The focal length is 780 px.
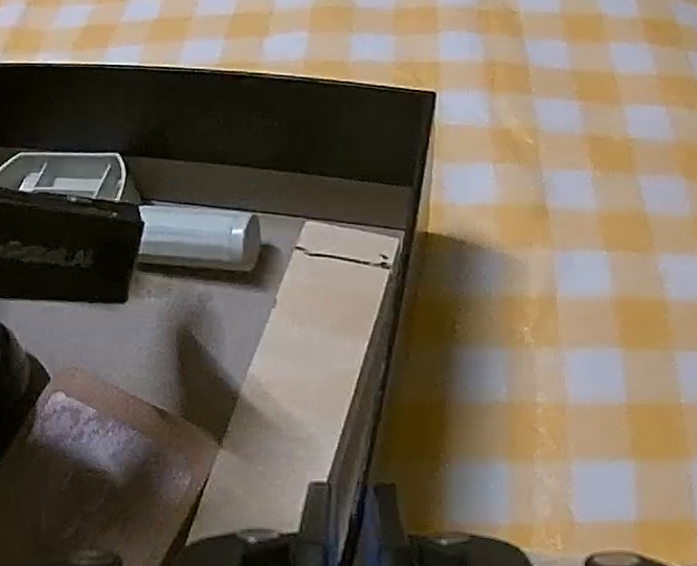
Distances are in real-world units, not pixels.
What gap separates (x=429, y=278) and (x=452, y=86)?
9.8 centimetres

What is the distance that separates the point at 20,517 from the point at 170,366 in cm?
7.0

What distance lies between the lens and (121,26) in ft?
1.181

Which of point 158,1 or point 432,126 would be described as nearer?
point 432,126

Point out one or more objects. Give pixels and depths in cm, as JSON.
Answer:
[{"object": "black box", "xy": [153, 123], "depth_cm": 25.8}]

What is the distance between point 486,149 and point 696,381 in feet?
0.396

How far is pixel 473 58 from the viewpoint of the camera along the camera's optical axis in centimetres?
32.7

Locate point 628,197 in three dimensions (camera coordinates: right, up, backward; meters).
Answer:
(0.108, 0.034, -0.285)

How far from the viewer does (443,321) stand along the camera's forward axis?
25.8cm

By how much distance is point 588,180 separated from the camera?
0.951 ft

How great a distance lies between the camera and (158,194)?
28.2 centimetres

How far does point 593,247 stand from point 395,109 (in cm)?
9.3

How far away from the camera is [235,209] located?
281mm

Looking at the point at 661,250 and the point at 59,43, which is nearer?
the point at 661,250

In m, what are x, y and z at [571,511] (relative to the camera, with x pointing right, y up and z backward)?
(0.067, -0.068, -0.221)

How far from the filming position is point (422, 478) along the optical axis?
22.9cm

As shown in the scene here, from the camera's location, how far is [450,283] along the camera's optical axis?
0.875 ft

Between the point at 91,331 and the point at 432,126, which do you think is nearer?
the point at 432,126
